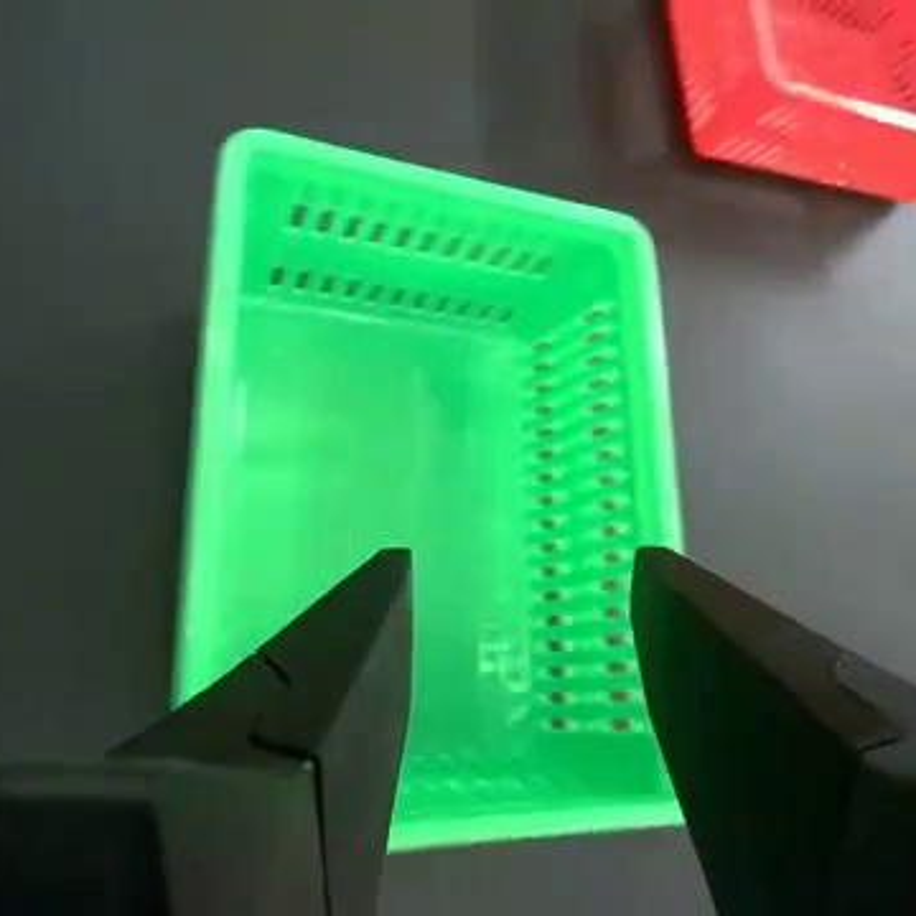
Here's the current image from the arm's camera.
[request] how far left or right do the fingers have to go to be in line with the red basket seen at (874,113)
[reply] Right by 0.141 meters.
[request] What's the distance to the red basket seen at (874,113) from the camera position?
[reply] About 0.309 meters.
[request] Going by the picture from the wrist, should the gripper shift up or shift down to point at the red basket seen at (874,113)?
[reply] Up.
